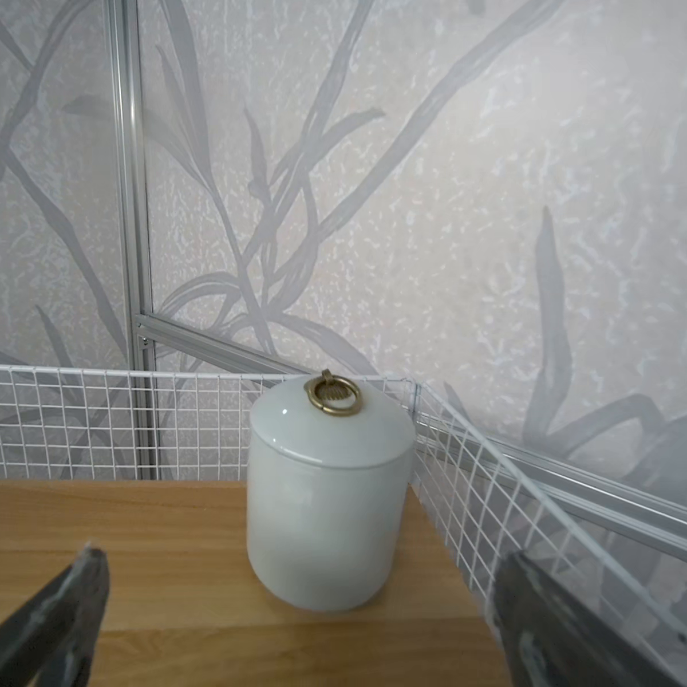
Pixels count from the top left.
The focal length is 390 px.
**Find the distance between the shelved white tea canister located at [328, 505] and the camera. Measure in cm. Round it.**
About 15 cm.

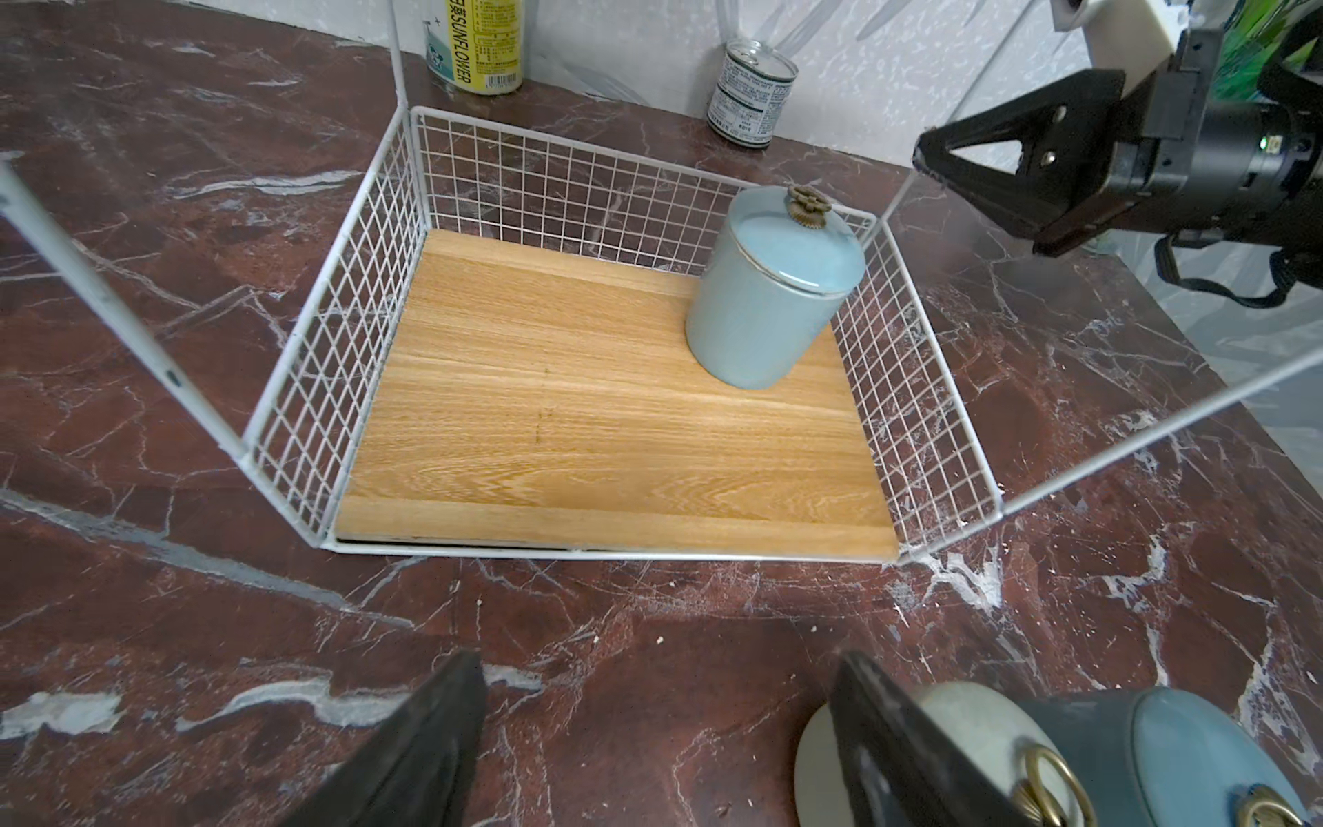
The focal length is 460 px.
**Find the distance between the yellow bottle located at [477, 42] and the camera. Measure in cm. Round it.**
About 37 cm.

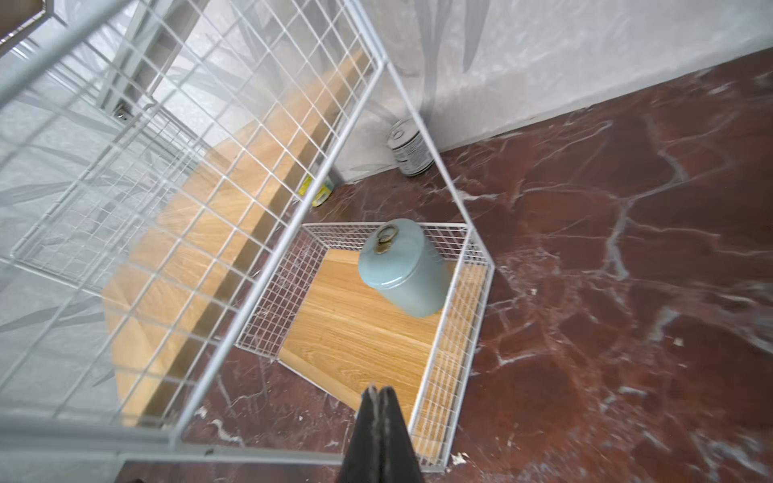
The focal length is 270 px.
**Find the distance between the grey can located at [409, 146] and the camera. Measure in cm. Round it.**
About 44 cm.

